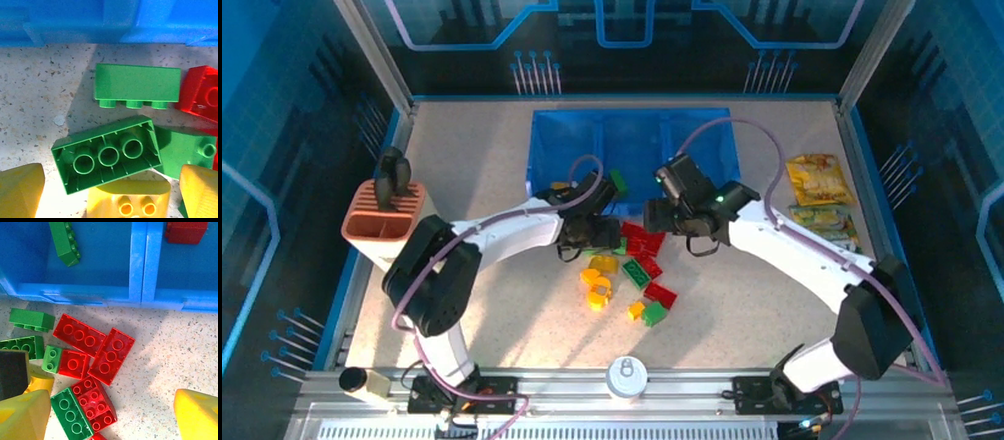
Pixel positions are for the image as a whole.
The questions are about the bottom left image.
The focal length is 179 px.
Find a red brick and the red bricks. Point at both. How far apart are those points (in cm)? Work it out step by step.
Red brick: at (186, 231), depth: about 20.5 cm
Red bricks: at (111, 355), depth: about 21.5 cm
Offset in the image plane: about 17.0 cm
Depth offset = 21.5 - 20.5 = 1.0 cm
Distance = sqrt(offset in the image plane^2 + depth offset^2) = sqrt(17.0^2 + 1.0^2) = 17.0 cm
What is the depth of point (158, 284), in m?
0.230
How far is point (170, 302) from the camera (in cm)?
17.6
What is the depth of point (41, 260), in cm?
24.4
